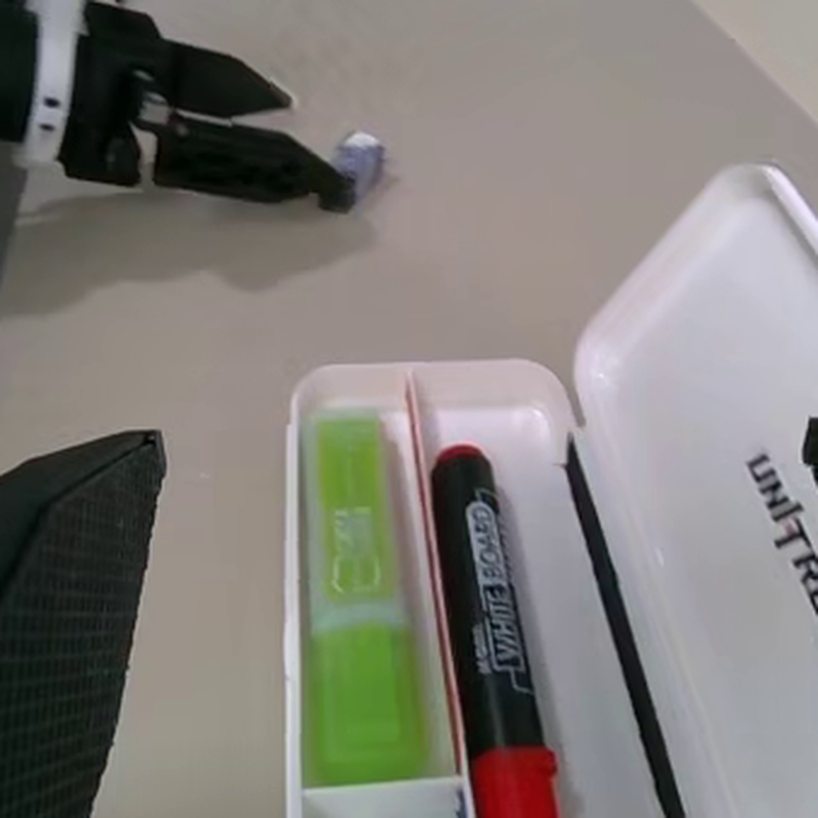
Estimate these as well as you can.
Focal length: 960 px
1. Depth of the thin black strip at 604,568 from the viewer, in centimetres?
27 cm
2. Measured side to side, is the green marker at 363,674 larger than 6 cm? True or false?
false
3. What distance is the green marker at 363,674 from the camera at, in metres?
0.23 m
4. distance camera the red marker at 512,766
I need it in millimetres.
217 mm
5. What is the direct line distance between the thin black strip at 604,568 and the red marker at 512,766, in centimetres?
7 cm
